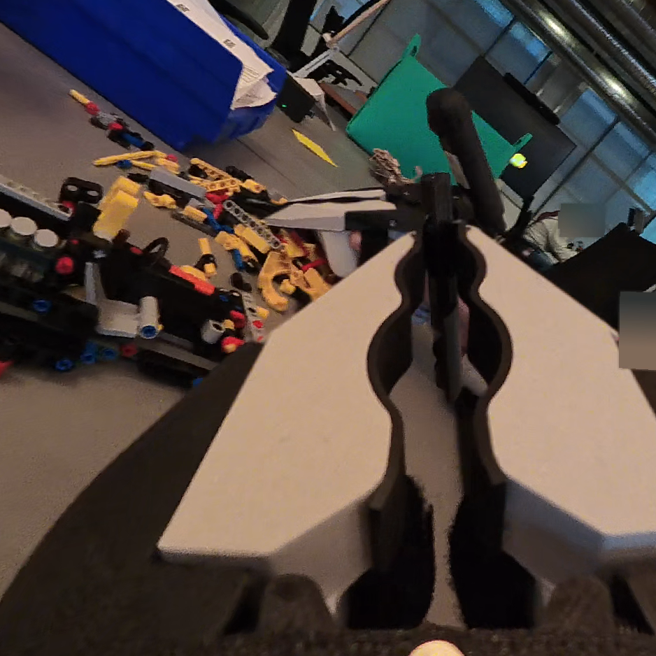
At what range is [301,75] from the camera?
1.590m

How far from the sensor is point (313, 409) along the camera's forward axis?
0.085 m

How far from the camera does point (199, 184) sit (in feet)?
1.597

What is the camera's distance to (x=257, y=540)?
0.230 ft
